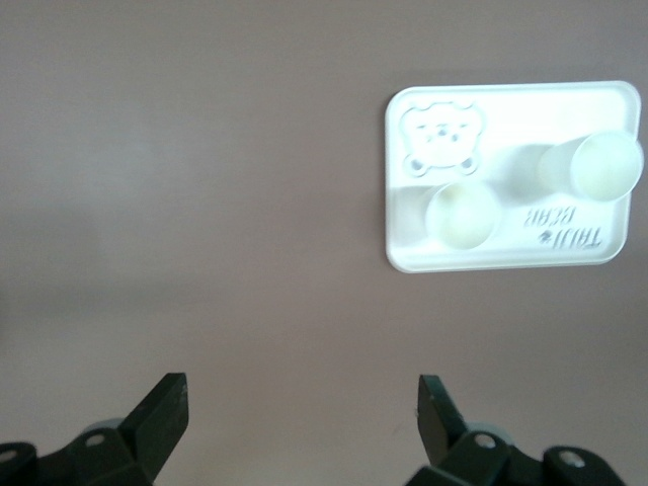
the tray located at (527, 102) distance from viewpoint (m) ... 0.472
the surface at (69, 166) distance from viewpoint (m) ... 0.468
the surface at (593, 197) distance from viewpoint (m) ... 0.414
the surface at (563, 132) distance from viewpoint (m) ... 0.480
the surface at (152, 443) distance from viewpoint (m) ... 0.122
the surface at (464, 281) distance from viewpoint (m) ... 0.513
